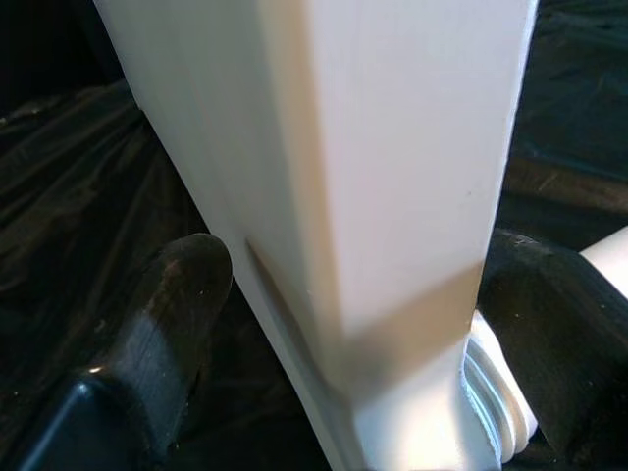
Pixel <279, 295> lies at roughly one hundred four millimetres from the camera.
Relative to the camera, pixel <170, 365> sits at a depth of sixty-six millimetres.
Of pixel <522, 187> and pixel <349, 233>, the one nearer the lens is pixel <349, 233>.
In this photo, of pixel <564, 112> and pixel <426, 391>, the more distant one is pixel <564, 112>.
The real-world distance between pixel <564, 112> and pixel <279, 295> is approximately three hundred six millimetres.
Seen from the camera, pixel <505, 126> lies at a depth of sixty-one millimetres.
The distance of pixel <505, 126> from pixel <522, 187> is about two hundred four millimetres.
